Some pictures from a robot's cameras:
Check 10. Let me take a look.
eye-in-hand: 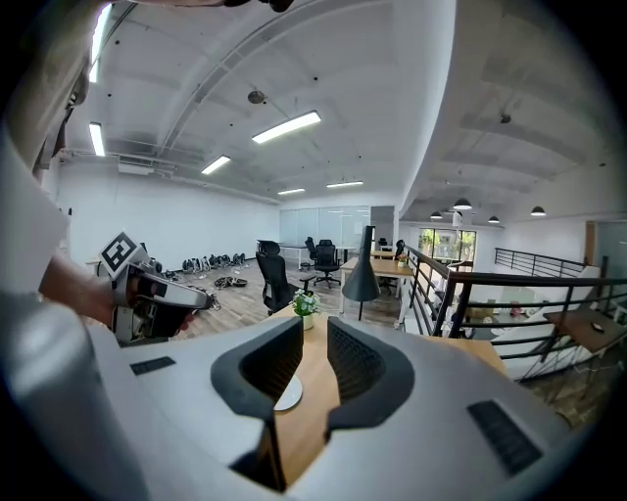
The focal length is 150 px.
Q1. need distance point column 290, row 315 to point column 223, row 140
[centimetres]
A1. 442

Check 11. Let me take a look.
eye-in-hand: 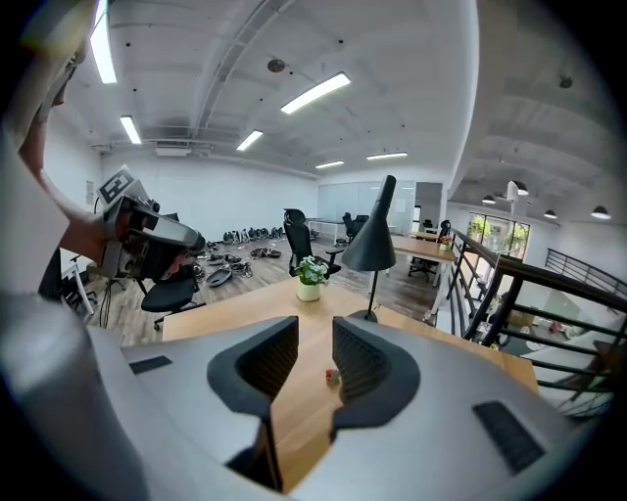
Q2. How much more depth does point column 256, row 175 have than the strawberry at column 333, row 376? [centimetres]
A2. 470

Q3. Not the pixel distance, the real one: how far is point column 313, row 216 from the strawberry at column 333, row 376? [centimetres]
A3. 652

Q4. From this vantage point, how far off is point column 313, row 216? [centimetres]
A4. 659

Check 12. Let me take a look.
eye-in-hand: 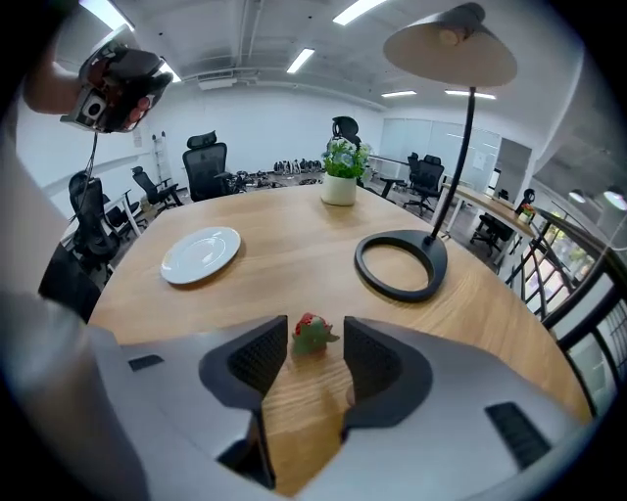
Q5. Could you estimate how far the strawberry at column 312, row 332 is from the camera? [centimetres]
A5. 12

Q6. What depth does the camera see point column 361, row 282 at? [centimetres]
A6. 20

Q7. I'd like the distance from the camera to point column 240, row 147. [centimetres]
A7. 374

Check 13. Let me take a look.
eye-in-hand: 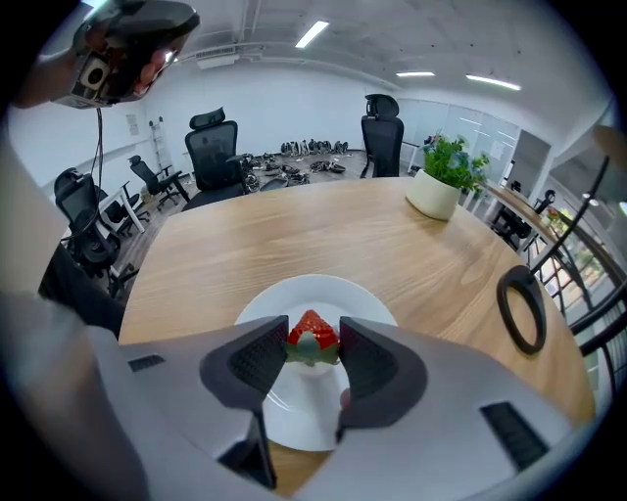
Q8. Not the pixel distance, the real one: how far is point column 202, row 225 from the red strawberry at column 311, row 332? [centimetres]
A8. 28

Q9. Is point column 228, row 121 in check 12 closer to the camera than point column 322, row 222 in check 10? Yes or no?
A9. Yes.

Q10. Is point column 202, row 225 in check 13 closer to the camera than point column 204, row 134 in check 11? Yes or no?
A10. Yes.

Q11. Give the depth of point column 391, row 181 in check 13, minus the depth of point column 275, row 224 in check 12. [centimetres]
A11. 10

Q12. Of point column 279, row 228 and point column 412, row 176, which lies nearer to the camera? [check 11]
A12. point column 412, row 176

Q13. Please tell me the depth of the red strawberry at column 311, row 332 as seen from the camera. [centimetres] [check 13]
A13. 10

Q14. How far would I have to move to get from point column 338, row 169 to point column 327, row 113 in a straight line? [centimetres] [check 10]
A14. 277

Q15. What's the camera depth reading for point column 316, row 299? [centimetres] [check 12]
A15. 17

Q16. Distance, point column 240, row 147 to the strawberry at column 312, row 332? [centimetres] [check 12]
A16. 530

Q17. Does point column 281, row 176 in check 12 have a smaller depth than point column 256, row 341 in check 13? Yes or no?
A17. No.

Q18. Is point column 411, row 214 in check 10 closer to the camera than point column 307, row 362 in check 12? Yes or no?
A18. No.

